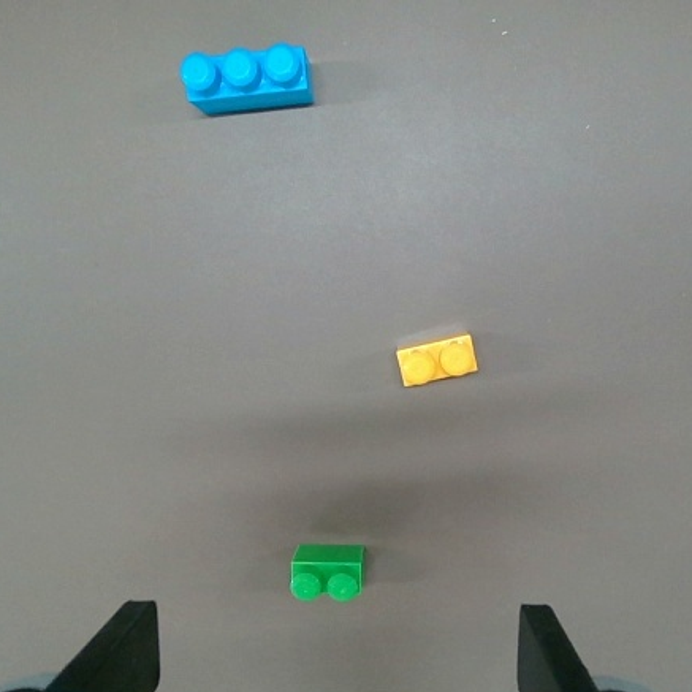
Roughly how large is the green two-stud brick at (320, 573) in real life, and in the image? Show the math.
Physical span ≈ 6.2 cm
Edge pixels: (292, 573), (363, 573)
Apparent span = 363 - 292 = 71 px
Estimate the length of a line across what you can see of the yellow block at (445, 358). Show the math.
Physical span ≈ 6.0 cm
Edge pixels: (401, 369), (473, 352)
Apparent span = √((473 - 401)² + (369 - 352)²) = 74 px
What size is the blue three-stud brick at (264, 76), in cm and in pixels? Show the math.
Physical span ≈ 9.4 cm
Edge pixels: (185, 85), (309, 72)
Apparent span = √((309 - 185)² + (85 - 72)²) = 125 px
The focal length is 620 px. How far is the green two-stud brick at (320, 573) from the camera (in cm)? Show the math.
Distance from the camera = focal length · physical span / apparent span = 620 · 6.2 / 71 = 54.1 cm
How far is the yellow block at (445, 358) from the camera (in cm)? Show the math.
Distance from the camera = focal length · physical span / apparent span = 620 · 6.0 / 74 = 50.3 cm
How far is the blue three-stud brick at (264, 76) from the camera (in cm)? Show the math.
Distance from the camera = focal length · physical span / apparent span = 620 · 9.4 / 125 = 46.6 cm
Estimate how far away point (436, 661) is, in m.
0.59
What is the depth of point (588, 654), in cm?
58.7
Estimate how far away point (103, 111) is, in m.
0.51
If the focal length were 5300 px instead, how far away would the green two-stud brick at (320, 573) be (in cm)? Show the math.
Distance from the camera = focal length · physical span / apparent span = 5300 · 6.2 / 71 = 462.8 cm
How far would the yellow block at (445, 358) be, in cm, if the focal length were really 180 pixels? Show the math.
Distance from the camera = focal length · physical span / apparent span = 180 · 6.0 / 74 = 14.6 cm
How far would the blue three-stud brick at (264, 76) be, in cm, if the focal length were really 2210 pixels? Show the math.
Distance from the camera = focal length · physical span / apparent span = 2210 · 9.4 / 125 = 166.2 cm
